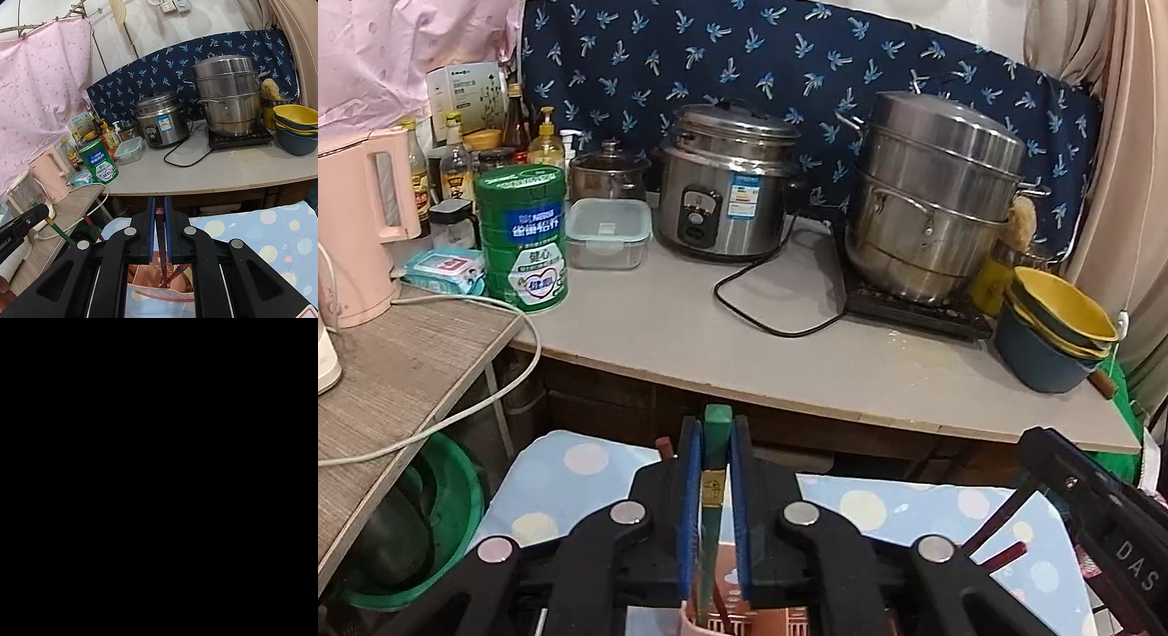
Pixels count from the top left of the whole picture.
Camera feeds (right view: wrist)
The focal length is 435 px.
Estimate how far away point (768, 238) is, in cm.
79.1
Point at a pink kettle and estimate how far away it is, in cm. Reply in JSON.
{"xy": [353, 231], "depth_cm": 40.6}
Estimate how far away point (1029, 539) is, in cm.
37.4
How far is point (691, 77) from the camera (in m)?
0.880
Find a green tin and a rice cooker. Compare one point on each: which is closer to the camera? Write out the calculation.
Green tin: at (522, 239), depth ≈ 52.3 cm
Rice cooker: at (725, 182), depth ≈ 69.5 cm
Compare the depths: 52.3 < 69.5
Closer: green tin
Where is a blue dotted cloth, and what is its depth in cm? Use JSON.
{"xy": [586, 478], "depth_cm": 42.4}
